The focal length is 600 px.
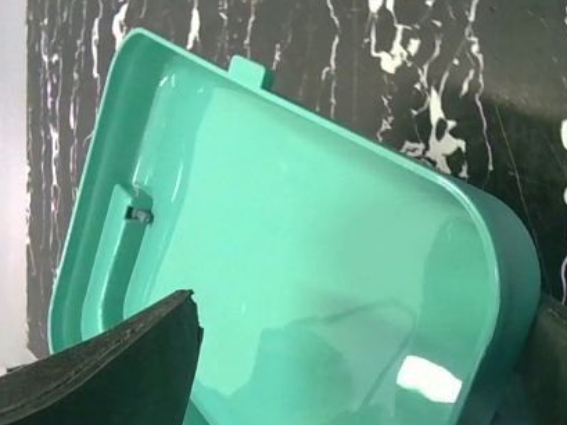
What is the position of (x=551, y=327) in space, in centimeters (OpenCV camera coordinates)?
(5.3, 2.3, 11.4)

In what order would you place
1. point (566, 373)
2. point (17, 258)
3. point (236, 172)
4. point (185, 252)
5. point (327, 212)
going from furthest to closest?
point (17, 258) > point (185, 252) > point (236, 172) > point (327, 212) > point (566, 373)

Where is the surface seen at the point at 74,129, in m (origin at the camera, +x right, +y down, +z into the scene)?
(-0.199, -0.080, 0.613)

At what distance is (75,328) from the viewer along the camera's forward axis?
13.40 inches

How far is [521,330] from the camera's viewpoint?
0.122 metres

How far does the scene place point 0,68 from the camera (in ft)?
2.396

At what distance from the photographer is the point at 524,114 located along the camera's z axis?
0.223 m

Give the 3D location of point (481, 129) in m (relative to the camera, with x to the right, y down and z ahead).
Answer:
(0.081, -0.034, 0.239)

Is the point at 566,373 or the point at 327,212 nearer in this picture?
the point at 566,373

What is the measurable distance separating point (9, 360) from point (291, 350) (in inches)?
26.14

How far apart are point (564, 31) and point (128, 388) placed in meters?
0.191

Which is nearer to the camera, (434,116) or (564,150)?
(564,150)

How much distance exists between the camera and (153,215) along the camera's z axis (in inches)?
11.90

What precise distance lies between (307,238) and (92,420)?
0.130 m

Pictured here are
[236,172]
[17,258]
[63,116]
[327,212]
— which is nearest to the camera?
[327,212]

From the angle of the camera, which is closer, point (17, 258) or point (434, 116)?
point (434, 116)

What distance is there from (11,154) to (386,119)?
1.943 feet

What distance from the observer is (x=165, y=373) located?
12.5 centimetres

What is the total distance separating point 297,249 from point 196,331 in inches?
3.01

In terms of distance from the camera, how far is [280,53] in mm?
346

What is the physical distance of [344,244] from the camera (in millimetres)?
201

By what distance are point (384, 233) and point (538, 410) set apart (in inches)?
3.08

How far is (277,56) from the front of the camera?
0.349 metres
